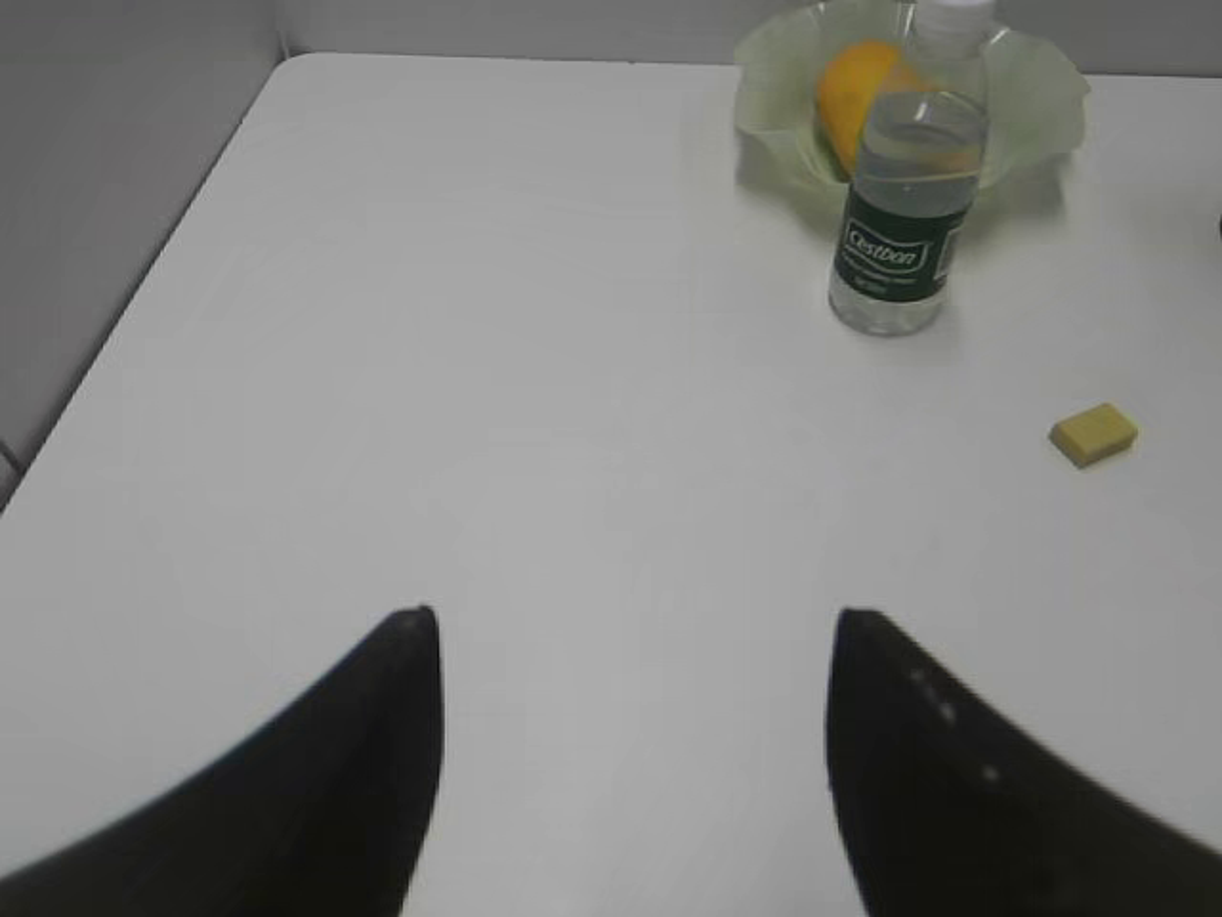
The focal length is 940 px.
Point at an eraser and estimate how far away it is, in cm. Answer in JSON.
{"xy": [1093, 432], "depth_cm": 43.4}
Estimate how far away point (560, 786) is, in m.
0.341
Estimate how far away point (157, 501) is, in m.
0.429
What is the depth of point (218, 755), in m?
0.350
